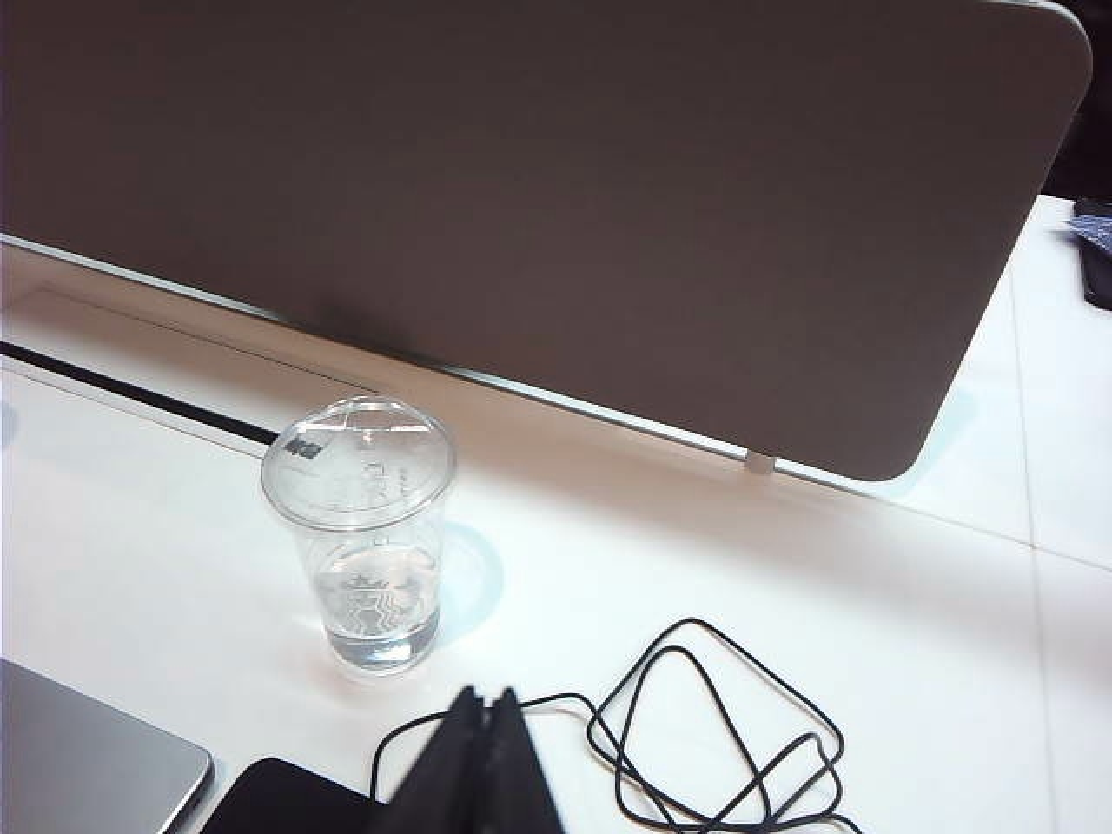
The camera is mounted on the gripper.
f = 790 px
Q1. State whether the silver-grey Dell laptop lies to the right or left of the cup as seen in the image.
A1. left

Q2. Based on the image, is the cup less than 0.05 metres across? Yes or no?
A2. no

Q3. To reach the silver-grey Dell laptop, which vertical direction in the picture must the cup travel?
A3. down

